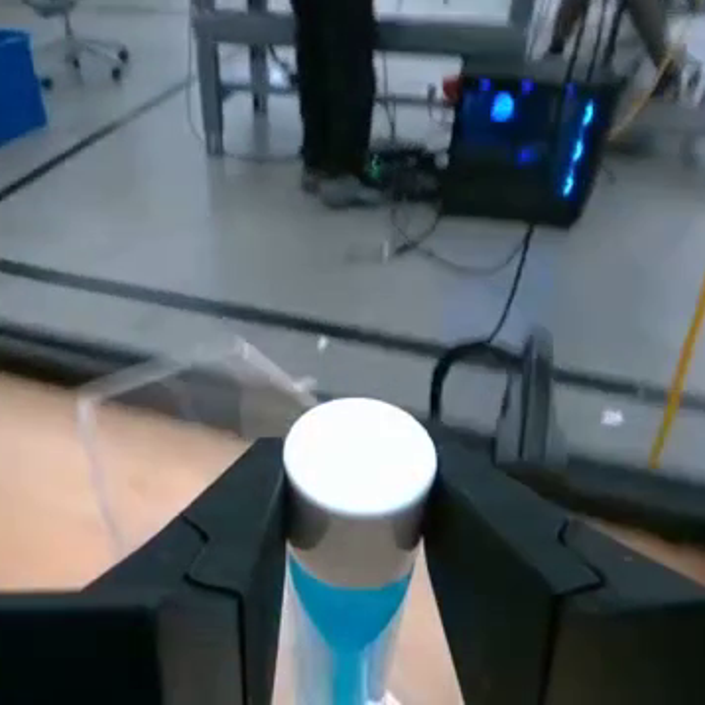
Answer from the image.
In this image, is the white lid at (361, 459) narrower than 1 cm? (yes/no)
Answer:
No
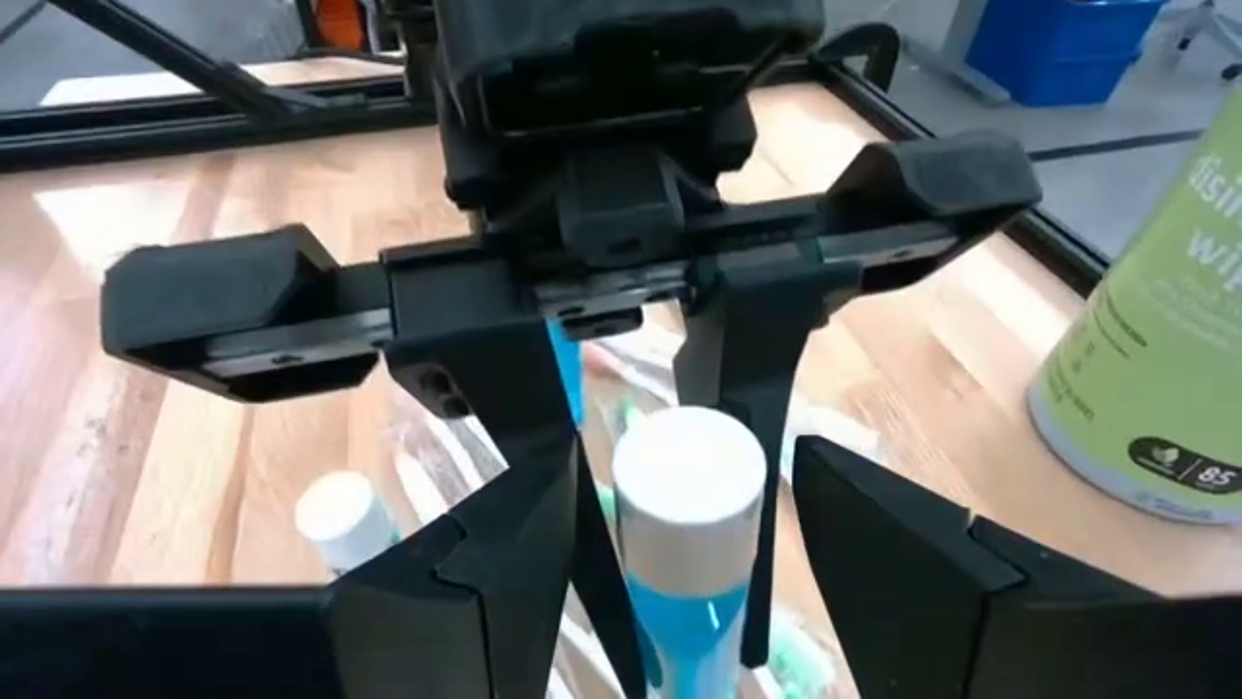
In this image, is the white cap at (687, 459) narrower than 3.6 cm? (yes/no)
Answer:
Yes
